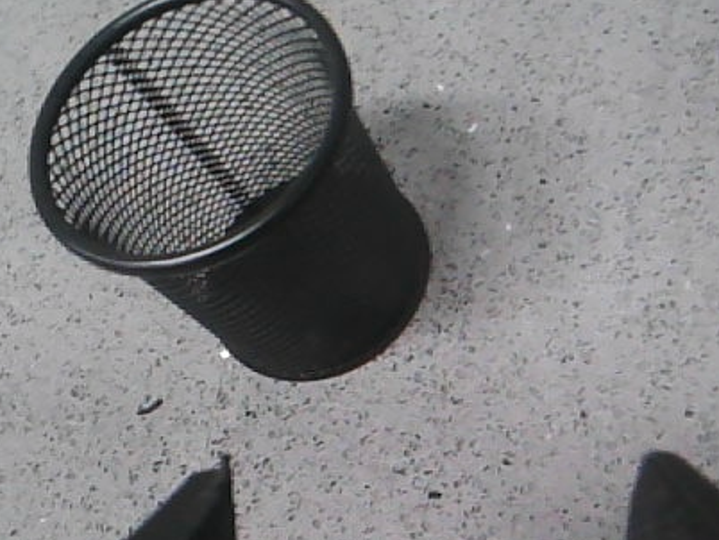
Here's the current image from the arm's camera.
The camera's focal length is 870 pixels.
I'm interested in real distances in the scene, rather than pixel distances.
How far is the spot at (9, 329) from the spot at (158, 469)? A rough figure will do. Looks like 9 centimetres.
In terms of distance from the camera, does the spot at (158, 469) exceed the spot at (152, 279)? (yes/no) yes
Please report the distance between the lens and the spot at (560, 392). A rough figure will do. It's about 26 centimetres away.
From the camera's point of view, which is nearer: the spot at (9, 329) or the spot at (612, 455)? The spot at (612, 455), by the look of it.
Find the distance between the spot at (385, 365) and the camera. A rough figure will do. Depth: 29 centimetres.
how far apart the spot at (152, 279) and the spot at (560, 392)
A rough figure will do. About 13 centimetres.
